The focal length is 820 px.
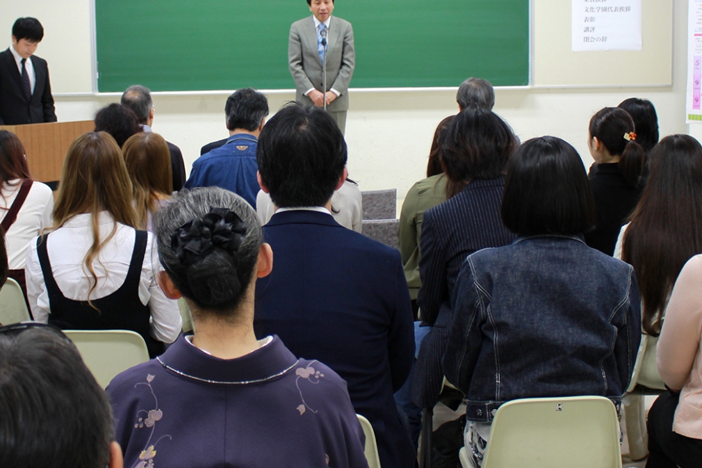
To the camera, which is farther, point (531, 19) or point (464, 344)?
point (531, 19)

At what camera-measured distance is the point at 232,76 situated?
6617 mm

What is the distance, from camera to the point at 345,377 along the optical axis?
72.7 inches

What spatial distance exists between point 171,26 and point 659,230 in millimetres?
4971

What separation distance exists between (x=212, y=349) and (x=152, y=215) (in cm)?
167

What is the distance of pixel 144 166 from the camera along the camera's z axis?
299 cm

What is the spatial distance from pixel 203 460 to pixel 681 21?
667 centimetres

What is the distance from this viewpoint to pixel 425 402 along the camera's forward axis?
7.86ft

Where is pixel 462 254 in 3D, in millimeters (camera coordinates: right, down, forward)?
(322, 55, 2429)

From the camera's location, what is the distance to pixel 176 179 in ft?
14.2

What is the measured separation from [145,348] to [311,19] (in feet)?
14.0

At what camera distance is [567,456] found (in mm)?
2056

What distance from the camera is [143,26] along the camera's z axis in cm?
650

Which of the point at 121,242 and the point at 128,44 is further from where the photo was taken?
the point at 128,44

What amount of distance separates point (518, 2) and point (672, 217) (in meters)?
4.57

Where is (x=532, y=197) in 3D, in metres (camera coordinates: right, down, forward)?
(0.42, -0.09, 1.95)

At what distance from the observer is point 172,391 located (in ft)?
4.09

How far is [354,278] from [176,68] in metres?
5.20

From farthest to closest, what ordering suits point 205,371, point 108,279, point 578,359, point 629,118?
1. point 629,118
2. point 108,279
3. point 578,359
4. point 205,371

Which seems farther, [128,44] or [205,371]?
[128,44]

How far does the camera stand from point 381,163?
6.82m

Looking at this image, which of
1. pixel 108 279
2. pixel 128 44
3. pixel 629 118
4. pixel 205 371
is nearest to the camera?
pixel 205 371

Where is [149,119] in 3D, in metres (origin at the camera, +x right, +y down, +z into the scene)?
(-1.16, -0.65, 4.62)
